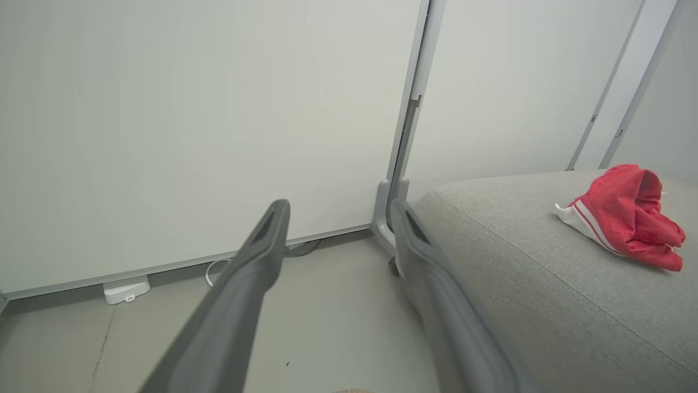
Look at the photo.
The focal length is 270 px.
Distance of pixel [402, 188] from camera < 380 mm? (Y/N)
N.
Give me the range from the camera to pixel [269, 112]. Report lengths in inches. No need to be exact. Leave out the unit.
23
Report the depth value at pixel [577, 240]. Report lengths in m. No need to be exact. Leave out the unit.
0.40
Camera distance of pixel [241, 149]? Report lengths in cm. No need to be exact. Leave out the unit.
60
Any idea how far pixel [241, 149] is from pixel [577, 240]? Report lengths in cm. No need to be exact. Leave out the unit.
65
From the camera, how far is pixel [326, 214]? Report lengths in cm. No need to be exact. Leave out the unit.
79
